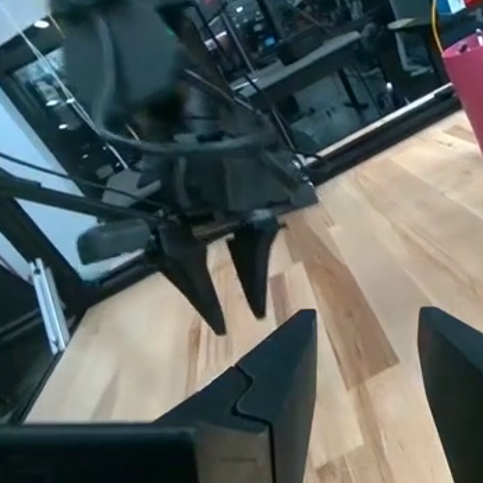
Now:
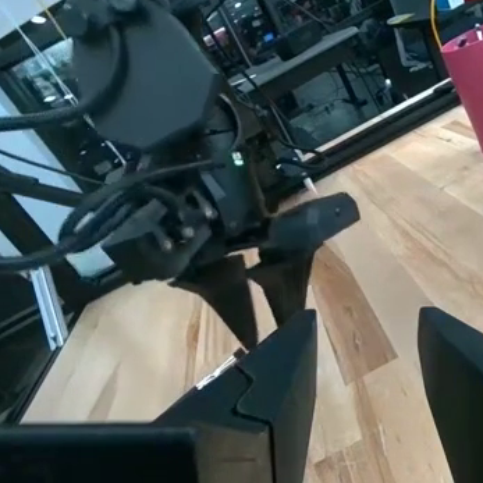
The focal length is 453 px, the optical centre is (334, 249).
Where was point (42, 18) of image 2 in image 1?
[45, 23]
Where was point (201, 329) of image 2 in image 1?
[202, 334]
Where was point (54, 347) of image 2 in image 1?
[56, 351]
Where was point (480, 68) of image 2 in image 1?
[482, 73]
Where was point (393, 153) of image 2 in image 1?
[394, 158]
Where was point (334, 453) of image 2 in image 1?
[336, 458]
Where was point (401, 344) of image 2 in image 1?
[402, 348]
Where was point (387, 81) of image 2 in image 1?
[388, 85]
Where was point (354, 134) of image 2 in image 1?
[355, 138]
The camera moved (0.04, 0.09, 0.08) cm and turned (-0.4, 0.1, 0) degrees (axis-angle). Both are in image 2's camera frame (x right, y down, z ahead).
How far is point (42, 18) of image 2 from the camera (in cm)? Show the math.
In image 1: (45, 23)
Lens distortion: small
Corrected for the turn = (45, 23) rotated by (0.4, -0.1, 0) degrees = (43, 19)
Shift in x = 43 - 42 = 1 px, too small to triangulate
Depth: about 332.4 cm
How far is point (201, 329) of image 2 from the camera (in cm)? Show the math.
In image 1: (202, 334)
Lens distortion: small
Corrected for the turn = (202, 334) rotated by (0.4, -0.1, 0) degrees = (201, 331)
Shift in y = 331 - 329 = 2 px, too small to triangulate
Depth: about 49.9 cm
